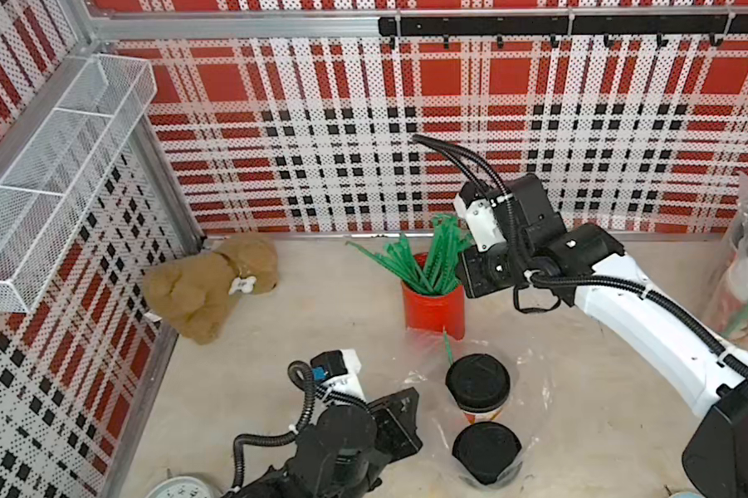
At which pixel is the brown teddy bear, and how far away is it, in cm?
(251, 261), 105.3 cm
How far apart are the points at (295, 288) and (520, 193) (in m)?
0.62
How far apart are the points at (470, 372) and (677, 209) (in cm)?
66.1
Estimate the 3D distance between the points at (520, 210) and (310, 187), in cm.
64.7
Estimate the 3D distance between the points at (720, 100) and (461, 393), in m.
0.69
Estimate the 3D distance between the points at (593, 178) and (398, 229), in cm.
40.9
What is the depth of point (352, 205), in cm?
123.8
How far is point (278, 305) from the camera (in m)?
1.14
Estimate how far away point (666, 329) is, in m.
0.57
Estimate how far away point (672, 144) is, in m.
1.12
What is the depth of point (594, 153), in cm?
114.4
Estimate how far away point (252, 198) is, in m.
1.21
